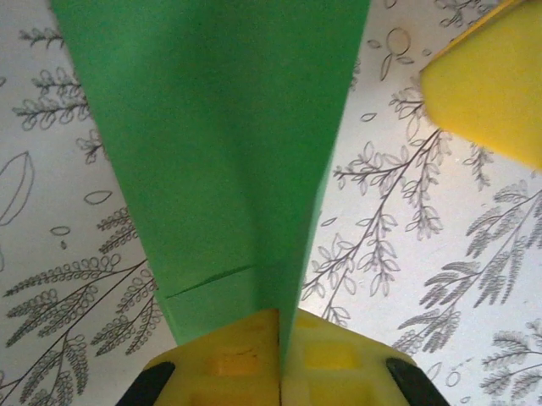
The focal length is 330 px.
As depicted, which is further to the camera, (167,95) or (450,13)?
(450,13)

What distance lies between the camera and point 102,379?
3.73 inches

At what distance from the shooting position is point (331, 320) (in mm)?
113

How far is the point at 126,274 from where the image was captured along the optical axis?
94 mm

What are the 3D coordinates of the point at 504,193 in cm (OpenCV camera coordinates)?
(9.1, -0.4, 12.9)

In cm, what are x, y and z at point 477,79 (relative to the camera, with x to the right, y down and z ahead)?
(4.3, -2.6, 6.8)

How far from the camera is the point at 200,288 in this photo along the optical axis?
10.0 centimetres

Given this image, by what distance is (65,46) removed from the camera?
8.6 centimetres

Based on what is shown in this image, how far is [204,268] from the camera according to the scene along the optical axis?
0.10m

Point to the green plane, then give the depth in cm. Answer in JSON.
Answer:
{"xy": [212, 135], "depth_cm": 9.7}

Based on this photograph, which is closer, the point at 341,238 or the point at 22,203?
the point at 22,203

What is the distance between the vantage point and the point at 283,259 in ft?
0.35

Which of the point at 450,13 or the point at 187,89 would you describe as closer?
the point at 187,89

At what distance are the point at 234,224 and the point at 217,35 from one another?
0.06m

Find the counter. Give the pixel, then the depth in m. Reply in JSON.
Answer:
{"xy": [423, 254], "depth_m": 0.121}

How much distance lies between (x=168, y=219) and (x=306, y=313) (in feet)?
0.15

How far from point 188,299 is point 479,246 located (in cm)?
11.1

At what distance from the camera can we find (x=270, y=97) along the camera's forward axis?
10.0cm
